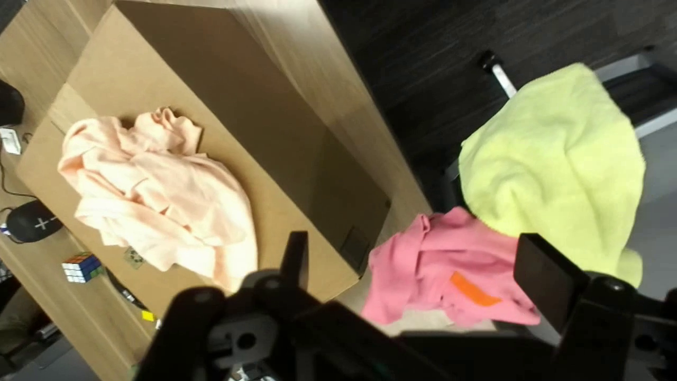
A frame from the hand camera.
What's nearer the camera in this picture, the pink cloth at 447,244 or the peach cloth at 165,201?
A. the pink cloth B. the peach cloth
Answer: A
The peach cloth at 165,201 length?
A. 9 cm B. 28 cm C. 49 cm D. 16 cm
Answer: B
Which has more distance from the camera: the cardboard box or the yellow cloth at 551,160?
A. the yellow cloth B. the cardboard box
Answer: B
